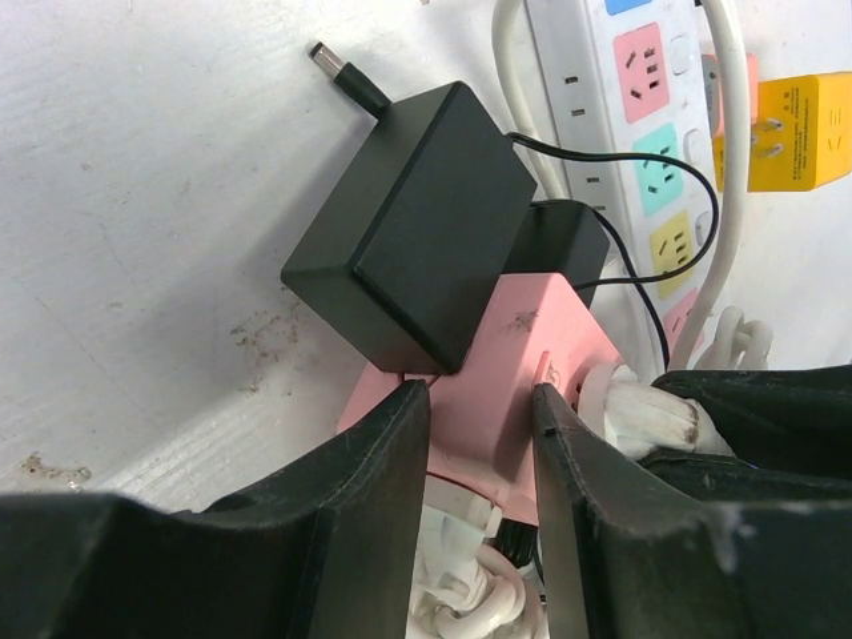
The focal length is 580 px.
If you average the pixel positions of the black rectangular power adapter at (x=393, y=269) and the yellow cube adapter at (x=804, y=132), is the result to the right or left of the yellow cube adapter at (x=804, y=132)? Left.
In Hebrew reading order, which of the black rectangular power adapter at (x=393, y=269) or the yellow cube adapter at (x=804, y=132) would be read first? The yellow cube adapter.
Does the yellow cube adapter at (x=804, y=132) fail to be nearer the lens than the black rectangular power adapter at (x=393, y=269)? Yes.
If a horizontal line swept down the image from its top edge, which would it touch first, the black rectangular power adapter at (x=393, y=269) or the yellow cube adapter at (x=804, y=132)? The yellow cube adapter.
